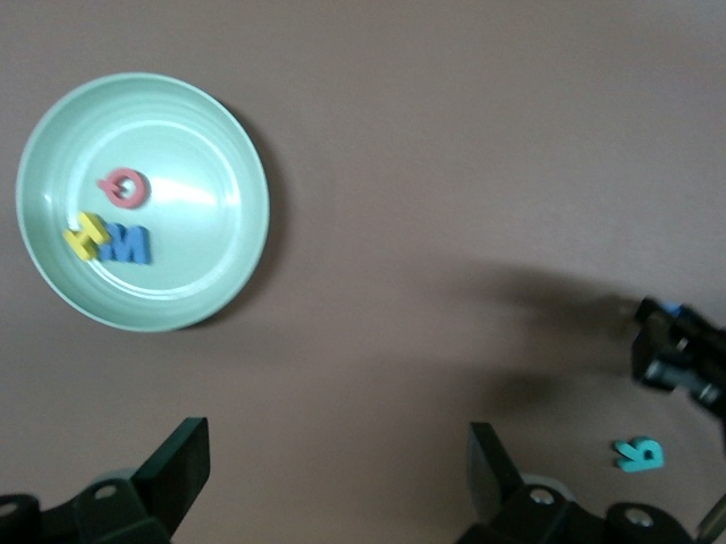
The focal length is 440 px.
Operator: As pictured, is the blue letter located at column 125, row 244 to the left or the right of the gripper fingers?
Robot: left
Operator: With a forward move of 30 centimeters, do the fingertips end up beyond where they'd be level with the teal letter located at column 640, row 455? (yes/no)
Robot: yes
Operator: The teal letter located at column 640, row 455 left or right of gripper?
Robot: right
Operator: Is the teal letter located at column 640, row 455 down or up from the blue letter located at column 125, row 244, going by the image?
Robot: down
